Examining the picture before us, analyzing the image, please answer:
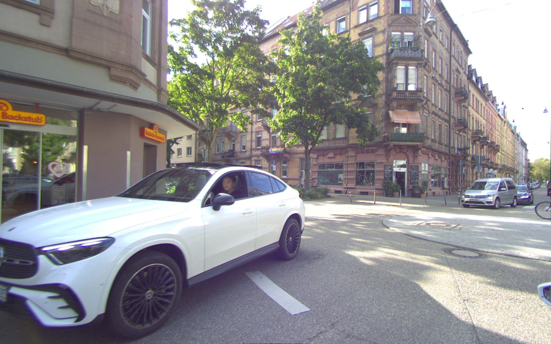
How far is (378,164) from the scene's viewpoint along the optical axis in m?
25.0

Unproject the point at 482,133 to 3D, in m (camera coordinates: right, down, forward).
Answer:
(35.79, -6.77, 49.38)

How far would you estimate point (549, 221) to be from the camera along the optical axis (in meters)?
9.17

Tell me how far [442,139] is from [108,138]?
32.9 metres

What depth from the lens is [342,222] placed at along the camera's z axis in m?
9.17

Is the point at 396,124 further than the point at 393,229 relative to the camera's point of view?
Yes

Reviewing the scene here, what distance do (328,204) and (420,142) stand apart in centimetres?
1373

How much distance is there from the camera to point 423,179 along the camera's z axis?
26474 millimetres

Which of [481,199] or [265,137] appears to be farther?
[265,137]

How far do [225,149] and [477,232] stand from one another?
1374 inches

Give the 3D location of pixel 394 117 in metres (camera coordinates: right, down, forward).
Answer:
(9.92, -4.65, 24.05)

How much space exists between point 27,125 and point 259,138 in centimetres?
2994

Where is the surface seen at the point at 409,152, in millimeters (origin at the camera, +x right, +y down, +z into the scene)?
(11566, -1847, 24812)

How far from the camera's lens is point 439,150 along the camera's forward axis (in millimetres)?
30345

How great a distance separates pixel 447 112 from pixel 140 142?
112 feet

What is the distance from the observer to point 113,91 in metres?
6.35

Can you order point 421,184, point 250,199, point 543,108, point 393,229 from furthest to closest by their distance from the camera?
point 543,108 → point 421,184 → point 393,229 → point 250,199

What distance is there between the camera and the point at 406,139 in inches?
949

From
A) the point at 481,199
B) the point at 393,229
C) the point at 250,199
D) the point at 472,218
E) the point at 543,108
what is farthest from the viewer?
the point at 543,108

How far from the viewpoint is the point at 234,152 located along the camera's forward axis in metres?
40.2

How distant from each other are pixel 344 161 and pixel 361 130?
7265 millimetres

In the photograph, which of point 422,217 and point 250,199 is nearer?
point 250,199

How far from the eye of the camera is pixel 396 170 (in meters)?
29.1
